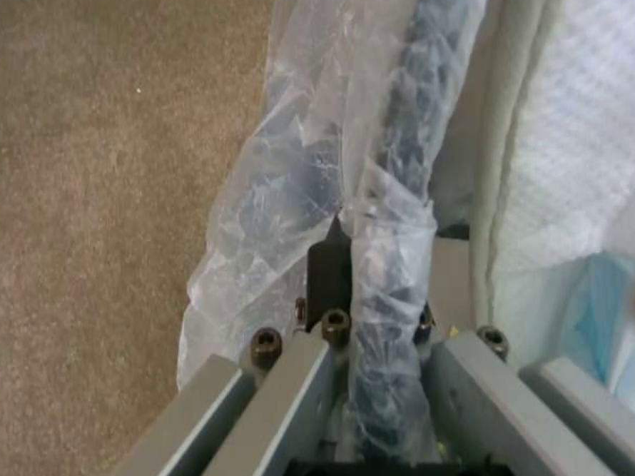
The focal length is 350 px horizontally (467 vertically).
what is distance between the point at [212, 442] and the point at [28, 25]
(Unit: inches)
about 22.6 inches

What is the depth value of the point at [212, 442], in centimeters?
about 7.5 centimeters

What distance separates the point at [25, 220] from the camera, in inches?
about 15.3 inches

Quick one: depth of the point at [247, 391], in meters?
about 0.087 meters

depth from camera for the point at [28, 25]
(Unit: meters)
about 0.455 meters

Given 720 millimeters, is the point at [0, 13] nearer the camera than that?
yes

